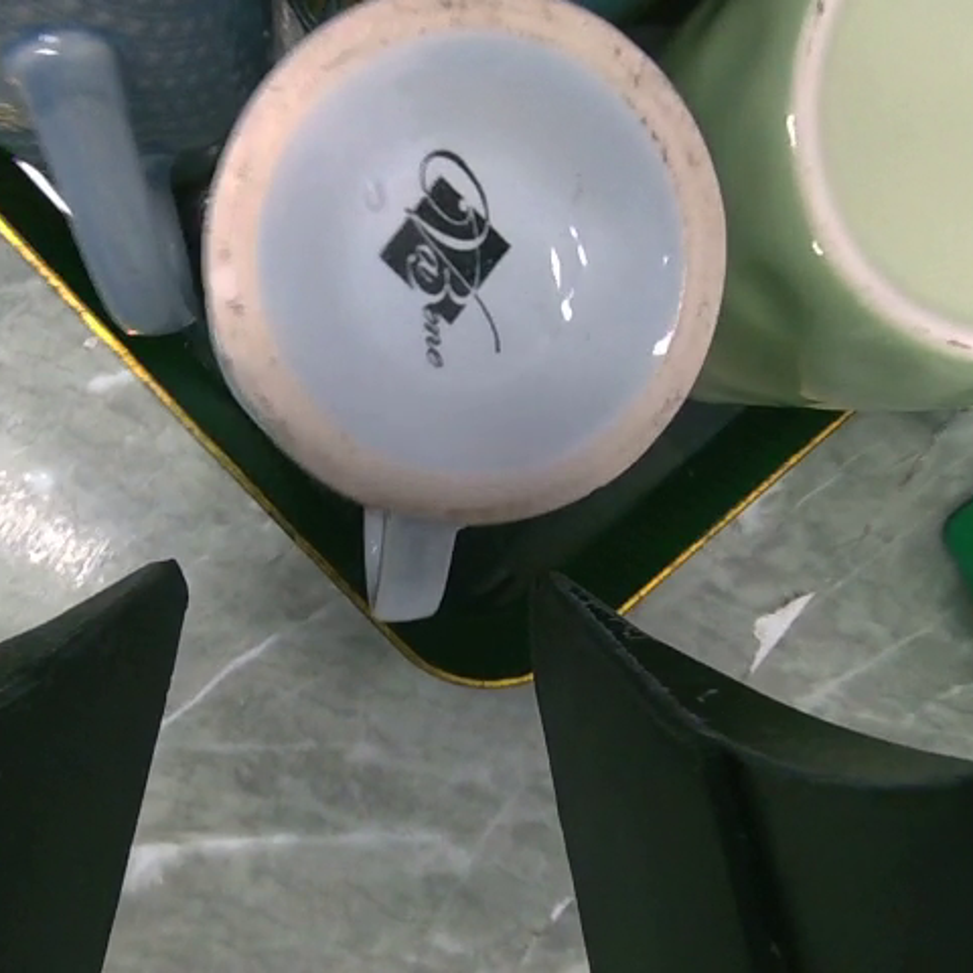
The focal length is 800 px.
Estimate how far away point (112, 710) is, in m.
0.113
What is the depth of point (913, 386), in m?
0.120
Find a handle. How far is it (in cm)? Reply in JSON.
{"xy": [65, 71], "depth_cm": 10.8}
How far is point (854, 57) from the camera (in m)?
0.104
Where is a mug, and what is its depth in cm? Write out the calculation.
Location: (461, 315)
Endpoints: (241, 406), (689, 117)
Apparent size = √((689 - 241)² + (406 - 117)²) = 533 px
Real size ≈ 6.7 cm
Depth = focal length · real size / apparent size = 800 · 6.7 / 533 = 10.1 cm
